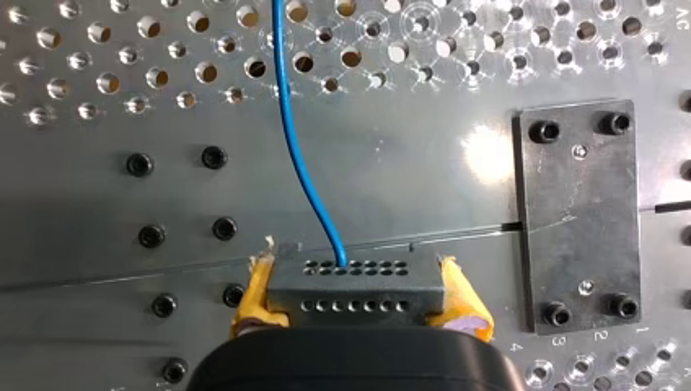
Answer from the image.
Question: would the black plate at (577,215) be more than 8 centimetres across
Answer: No.

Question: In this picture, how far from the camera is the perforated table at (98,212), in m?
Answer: Around 0.208 metres.

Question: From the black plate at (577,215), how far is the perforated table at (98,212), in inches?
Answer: Around 8.1 inches.

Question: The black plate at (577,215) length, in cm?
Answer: Around 9.9 centimetres.

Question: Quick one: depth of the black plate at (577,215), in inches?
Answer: Around 8.4 inches.

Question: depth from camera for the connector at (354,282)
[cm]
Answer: Around 11.3 centimetres.

